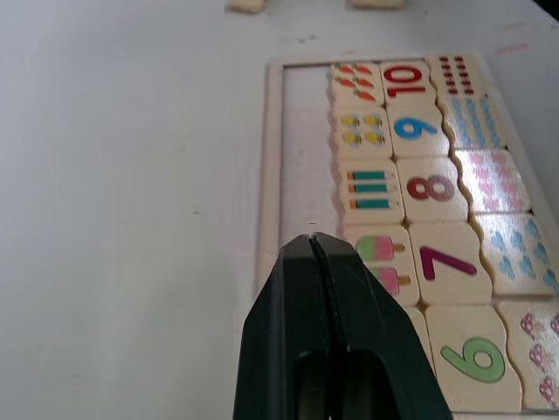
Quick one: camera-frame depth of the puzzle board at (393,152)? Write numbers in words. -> seventeen centimetres
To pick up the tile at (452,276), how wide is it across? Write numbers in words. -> three centimetres
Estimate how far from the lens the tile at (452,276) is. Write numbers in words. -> fourteen centimetres
